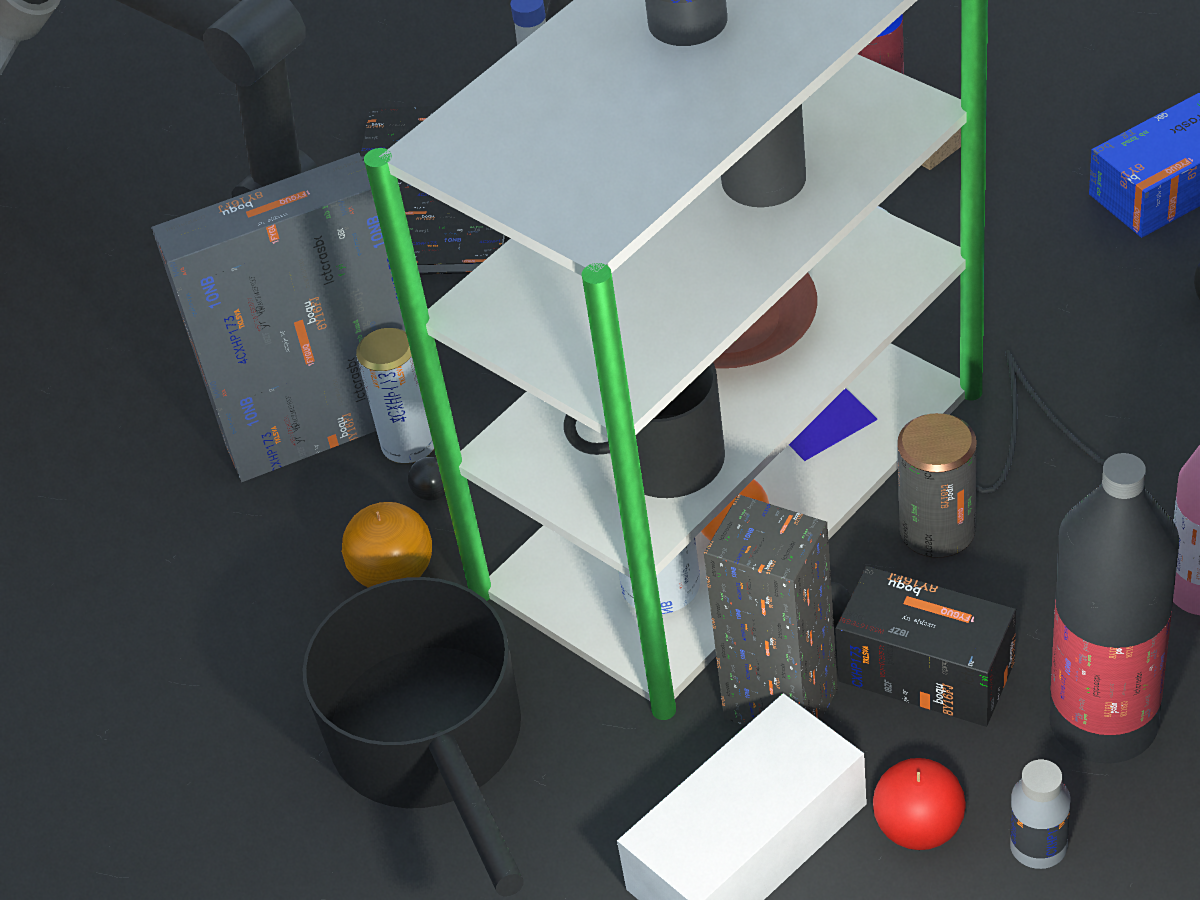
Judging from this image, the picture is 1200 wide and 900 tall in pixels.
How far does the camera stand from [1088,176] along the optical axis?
237.5 centimetres

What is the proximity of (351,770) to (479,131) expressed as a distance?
0.551 m

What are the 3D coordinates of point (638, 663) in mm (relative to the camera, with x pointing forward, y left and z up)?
(2023, -33, -181)

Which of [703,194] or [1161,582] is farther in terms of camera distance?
[703,194]

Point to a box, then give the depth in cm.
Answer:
[1151,169], 228.4 cm

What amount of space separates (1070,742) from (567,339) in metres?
0.525

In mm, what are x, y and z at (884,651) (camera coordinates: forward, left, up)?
(1940, -231, -164)

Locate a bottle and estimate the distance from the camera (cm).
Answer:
(1112, 617), 177.8 cm

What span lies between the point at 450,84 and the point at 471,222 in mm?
240

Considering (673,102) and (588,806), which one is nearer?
(673,102)

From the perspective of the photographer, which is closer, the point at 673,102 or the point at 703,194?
the point at 673,102

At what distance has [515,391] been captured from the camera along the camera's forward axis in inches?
89.19

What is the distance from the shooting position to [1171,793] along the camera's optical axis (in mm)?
1894

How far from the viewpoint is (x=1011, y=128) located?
7.986 feet

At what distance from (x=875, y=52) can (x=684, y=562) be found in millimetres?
666

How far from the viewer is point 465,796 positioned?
1.836 m

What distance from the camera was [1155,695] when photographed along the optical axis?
1.874m

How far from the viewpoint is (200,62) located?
104.47 inches

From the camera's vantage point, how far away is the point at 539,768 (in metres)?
1.977
